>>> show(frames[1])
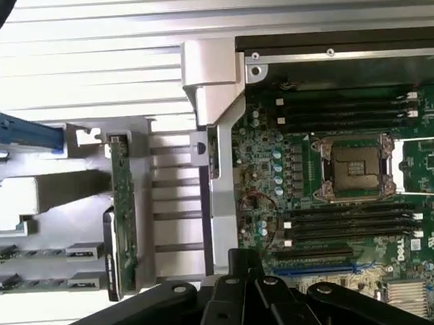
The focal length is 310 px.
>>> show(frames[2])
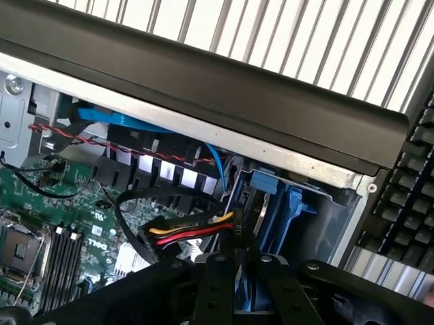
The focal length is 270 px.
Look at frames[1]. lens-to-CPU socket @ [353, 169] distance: 360 millimetres
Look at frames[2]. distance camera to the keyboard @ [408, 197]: 273 millimetres
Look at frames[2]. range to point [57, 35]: 154 millimetres
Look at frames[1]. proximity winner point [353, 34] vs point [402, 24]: point [353, 34]
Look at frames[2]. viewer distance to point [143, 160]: 237 millimetres
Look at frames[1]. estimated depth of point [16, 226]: 359 millimetres
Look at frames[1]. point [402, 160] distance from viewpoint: 359 millimetres
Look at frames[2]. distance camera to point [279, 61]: 311 millimetres
